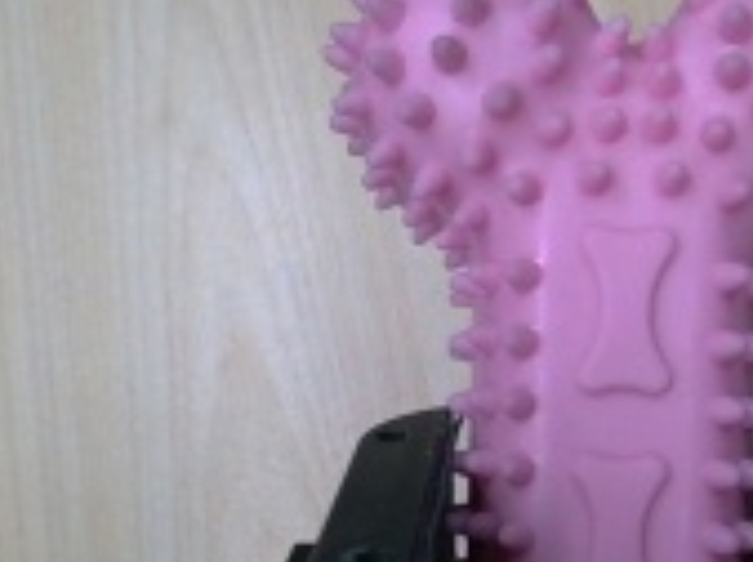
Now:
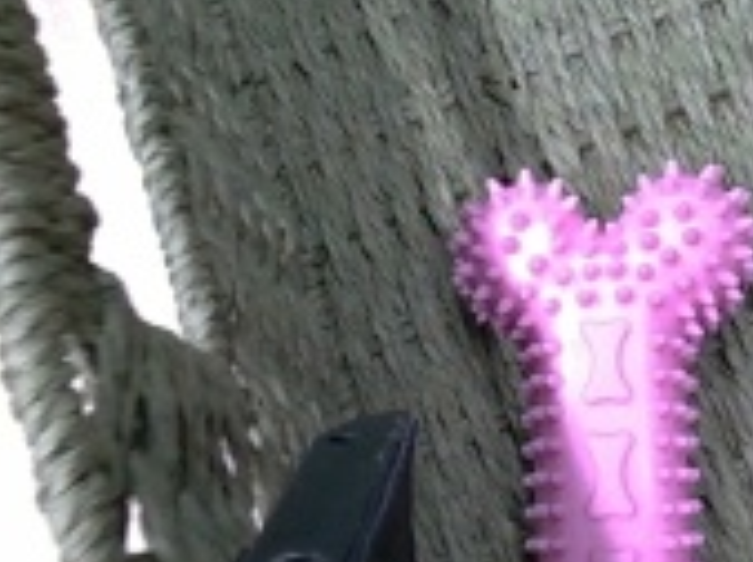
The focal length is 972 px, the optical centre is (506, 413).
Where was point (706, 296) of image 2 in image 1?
moved
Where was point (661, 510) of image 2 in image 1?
moved
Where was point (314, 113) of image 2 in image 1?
out of view
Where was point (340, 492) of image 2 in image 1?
on the gripper
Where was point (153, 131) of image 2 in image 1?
out of view
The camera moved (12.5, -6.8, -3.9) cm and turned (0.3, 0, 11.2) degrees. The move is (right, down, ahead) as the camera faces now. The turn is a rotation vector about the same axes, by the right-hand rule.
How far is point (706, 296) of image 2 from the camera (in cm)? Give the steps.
Same point in image 1: it moved, so can't triangulate
Depth ≈ 17.7 cm
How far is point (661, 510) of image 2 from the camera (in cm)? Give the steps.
Same point in image 1: it moved, so can't triangulate
Depth ≈ 17.3 cm
